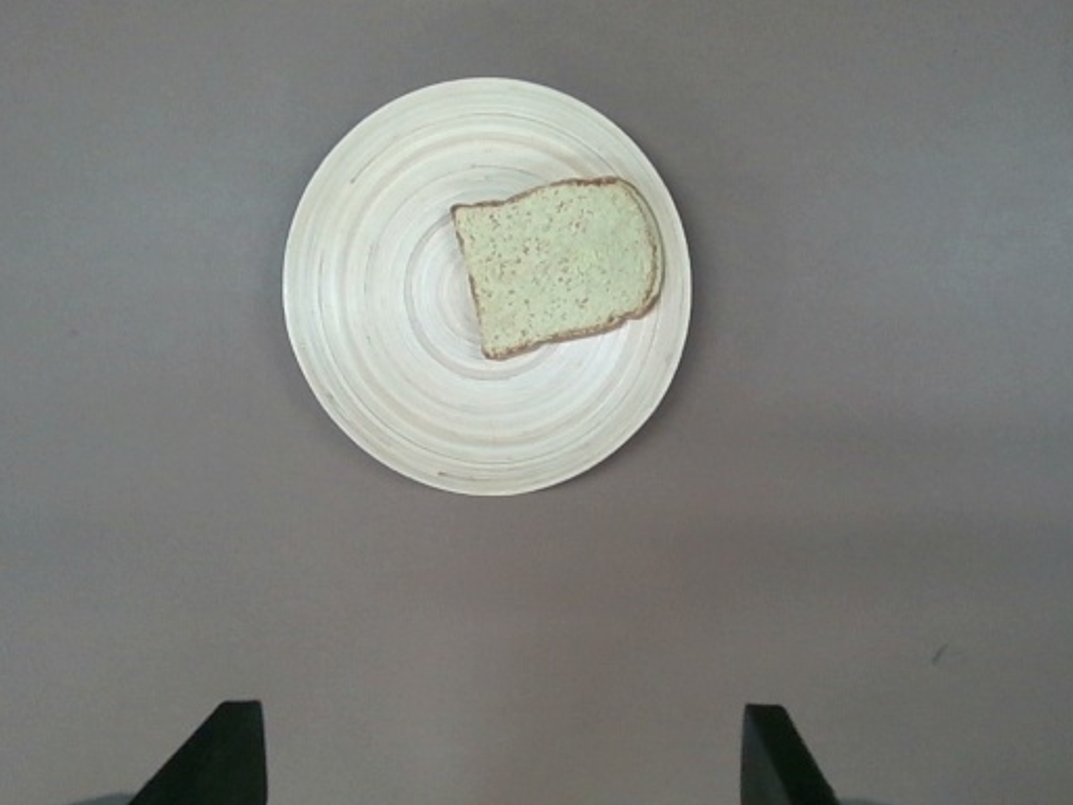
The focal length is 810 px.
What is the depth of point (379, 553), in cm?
67.6
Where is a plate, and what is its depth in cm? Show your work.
Location: (377, 302)
Edge pixels: (342, 140), (633, 431)
Size in pixels = sqrt((633 - 342)^2 + (431 - 140)^2) = 412 px
Physical size: about 30.2 cm
Distance from the camera = focal length * physical size / size in pixels = 810 * 30.2 / 412 = 59.4 cm
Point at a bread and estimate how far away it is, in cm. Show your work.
Location: (563, 264)
Edge pixels: (471, 284), (658, 240)
Size in pixels = sqrt((658 - 471)^2 + (284 - 240)^2) = 192 px
Physical size: about 14.3 cm
Distance from the camera = focal length * physical size / size in pixels = 810 * 14.3 / 192 = 60.3 cm
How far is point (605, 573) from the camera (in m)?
0.67
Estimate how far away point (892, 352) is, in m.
0.63
